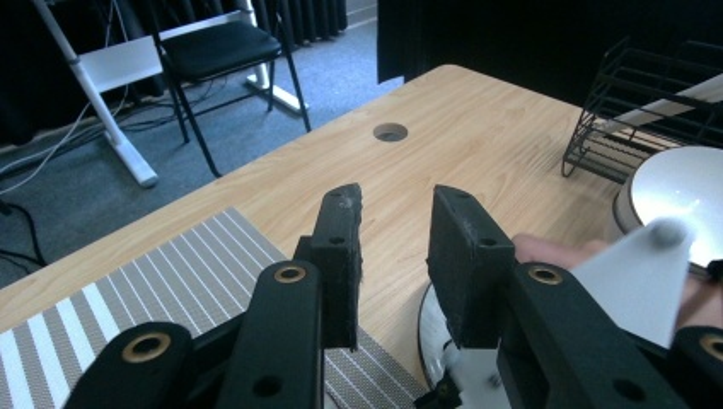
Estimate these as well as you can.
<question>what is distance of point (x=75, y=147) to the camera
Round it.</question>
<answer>About 64 inches from the camera.</answer>
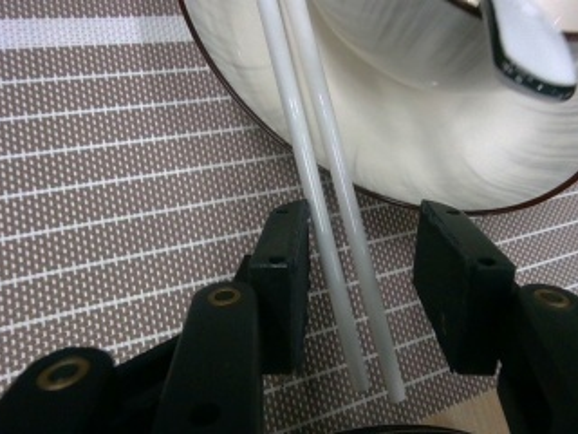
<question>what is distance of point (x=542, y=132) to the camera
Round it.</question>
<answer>About 6 inches from the camera.</answer>
